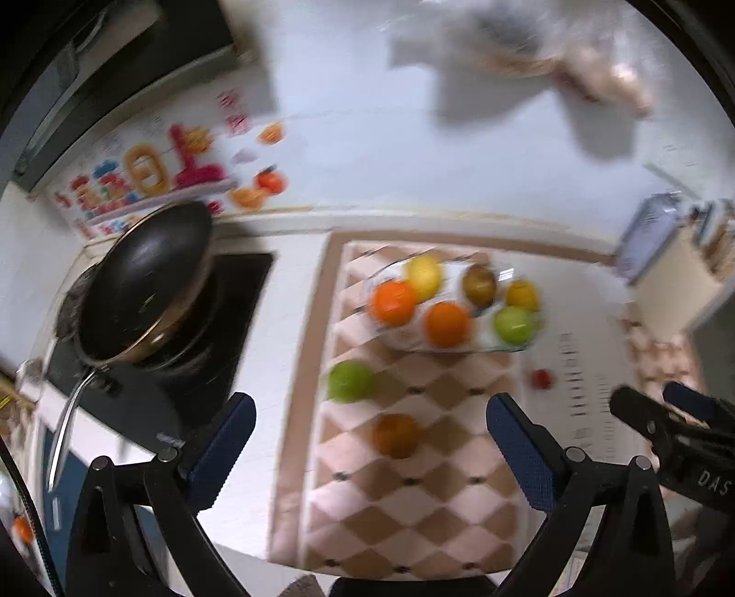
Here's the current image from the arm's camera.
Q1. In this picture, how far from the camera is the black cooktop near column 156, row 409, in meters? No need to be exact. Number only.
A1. 0.33

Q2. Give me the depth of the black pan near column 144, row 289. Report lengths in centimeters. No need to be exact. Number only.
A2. 39

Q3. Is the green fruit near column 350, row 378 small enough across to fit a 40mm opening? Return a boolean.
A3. false

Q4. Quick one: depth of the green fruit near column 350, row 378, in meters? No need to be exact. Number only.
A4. 0.32

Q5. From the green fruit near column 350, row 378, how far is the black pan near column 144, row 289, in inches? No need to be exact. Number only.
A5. 16

